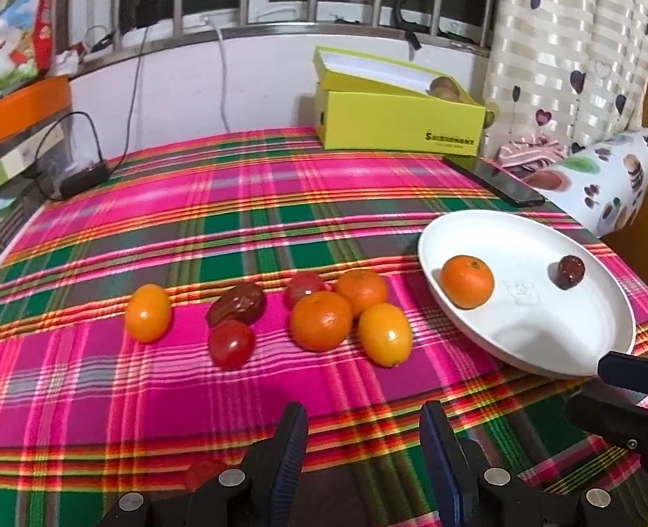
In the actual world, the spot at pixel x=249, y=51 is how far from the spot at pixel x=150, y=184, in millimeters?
389 millimeters.
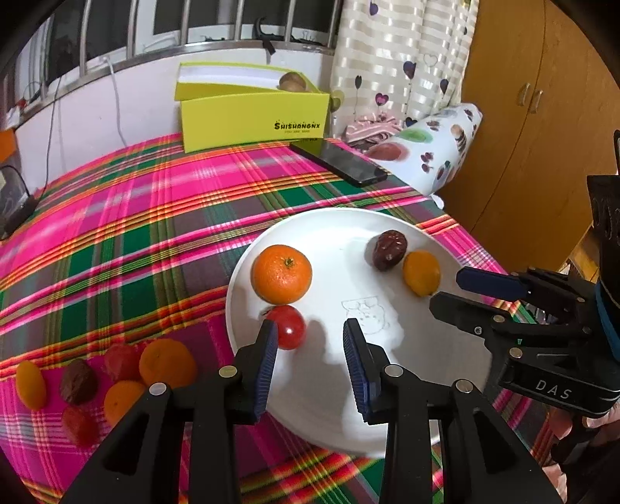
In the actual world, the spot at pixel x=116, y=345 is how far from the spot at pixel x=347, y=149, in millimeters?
442 millimeters.
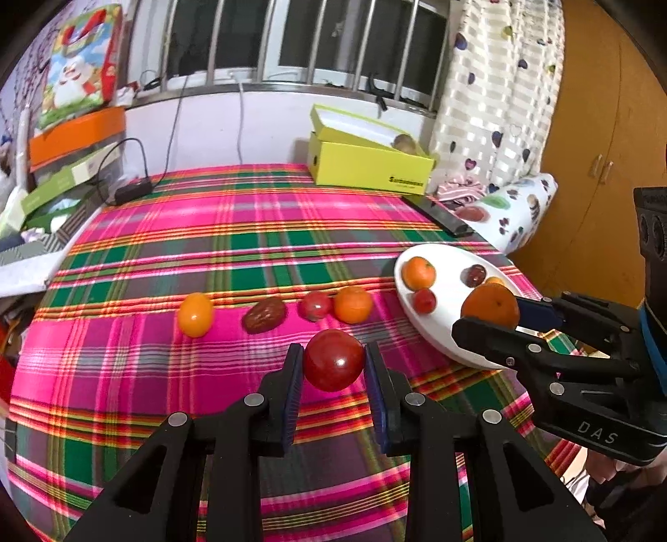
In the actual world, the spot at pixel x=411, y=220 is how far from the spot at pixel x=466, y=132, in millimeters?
529 millimeters.
